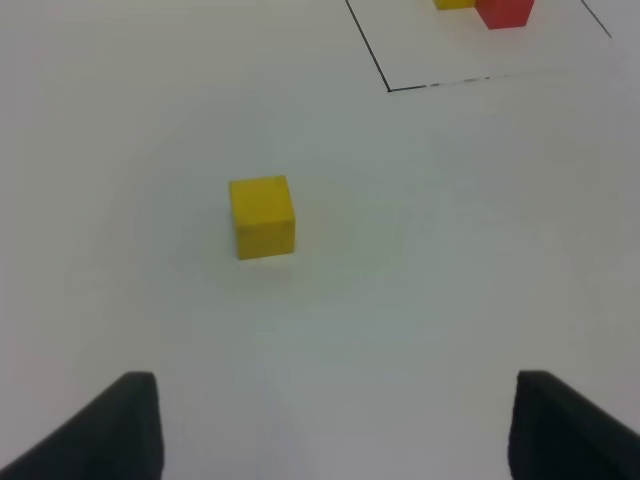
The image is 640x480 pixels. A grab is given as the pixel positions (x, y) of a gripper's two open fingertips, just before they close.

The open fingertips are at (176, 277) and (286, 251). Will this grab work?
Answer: No

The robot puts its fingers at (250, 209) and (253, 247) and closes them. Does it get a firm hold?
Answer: No

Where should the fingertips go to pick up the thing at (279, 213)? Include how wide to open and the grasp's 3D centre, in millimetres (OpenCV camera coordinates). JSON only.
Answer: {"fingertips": [[218, 232], [306, 222]], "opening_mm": 63, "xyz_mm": [-39, -7, 432]}

